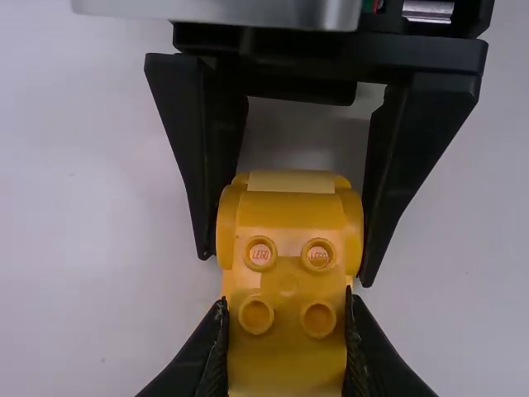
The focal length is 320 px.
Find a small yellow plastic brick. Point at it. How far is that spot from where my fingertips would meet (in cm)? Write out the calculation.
Where the fingertips would meet: pixel (273, 318), depth: about 9.5 cm
Small yellow plastic brick: pixel (291, 225), depth: about 9.6 cm
Ahead = object depth - fingertip depth = 9.6 - 9.5 = 0.1 cm
Right of the fingertips: about 0.5 cm
Down from the fingertips: about -2.7 cm
Distance = sqrt(ahead^2 + right^2 + down^2) = sqrt(0.1^2 + 0.5^2 + (-2.7)^2) = 2.7 cm
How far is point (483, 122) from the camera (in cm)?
16.2
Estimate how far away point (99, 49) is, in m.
0.184
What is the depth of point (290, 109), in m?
0.168
